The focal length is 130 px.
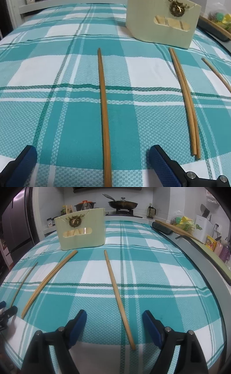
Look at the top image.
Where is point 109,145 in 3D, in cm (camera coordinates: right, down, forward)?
(-0.5, 4.5, 10.8)

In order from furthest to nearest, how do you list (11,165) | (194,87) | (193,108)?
(194,87) > (193,108) > (11,165)

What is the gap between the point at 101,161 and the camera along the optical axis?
0.10m

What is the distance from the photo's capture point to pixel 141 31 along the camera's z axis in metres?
0.27

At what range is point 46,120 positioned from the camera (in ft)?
0.39

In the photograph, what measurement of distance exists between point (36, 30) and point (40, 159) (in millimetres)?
360

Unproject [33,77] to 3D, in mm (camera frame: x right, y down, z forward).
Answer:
(-115, -26, 163)

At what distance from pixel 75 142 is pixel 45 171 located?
0.04m

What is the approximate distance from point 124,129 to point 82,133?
40 mm

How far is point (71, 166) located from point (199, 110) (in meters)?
0.16

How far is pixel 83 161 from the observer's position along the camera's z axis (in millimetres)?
97

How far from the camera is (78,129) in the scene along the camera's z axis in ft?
0.39

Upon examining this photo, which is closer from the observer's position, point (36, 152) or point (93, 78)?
point (36, 152)

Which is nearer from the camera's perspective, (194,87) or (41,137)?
(41,137)

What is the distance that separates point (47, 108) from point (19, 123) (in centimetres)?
3.6

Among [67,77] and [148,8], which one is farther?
[148,8]

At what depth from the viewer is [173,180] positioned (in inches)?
2.54

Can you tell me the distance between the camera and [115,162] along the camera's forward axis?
100mm

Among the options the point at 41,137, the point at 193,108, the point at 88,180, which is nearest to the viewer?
the point at 88,180

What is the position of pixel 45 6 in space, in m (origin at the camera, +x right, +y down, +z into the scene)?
(-0.365, -0.522, 0.573)

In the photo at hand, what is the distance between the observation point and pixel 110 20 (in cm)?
38.0

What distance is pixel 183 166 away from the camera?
0.10 metres

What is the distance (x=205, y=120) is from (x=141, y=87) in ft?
0.32
